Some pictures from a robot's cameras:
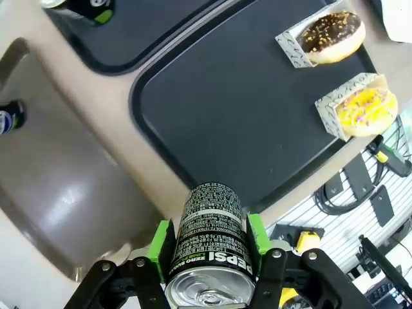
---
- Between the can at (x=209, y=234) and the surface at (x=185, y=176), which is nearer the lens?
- The can at (x=209, y=234).
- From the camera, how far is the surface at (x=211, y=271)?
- 10.1 cm.
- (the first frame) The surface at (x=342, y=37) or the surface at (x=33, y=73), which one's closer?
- The surface at (x=342, y=37).
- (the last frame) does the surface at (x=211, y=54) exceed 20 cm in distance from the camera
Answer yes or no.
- Yes.
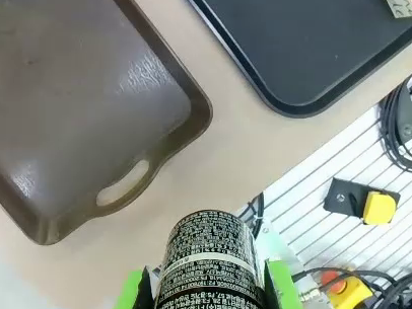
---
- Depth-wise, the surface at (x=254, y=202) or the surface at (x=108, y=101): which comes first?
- The surface at (x=108, y=101).
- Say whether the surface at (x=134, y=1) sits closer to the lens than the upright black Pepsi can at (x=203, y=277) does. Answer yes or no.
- No.
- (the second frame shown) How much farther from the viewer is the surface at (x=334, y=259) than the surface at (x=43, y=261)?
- 20.4 cm.
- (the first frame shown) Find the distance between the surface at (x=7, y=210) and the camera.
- 33.3 cm.
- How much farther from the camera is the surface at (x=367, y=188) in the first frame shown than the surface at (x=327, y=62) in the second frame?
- 10.0 cm.
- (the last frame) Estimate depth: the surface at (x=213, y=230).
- 16.6 cm.
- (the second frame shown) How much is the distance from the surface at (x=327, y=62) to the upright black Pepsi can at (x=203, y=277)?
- 36.4 cm.
